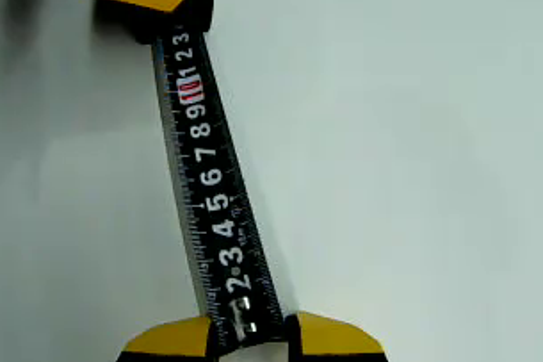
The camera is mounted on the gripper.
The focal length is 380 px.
- To pick up the black tape measure at <219, 229>, how wide is it across? Give it in inches.
= 0.9
- What's the depth of the black tape measure at <219, 229> in this frame? Give it in inches.
= 4.7
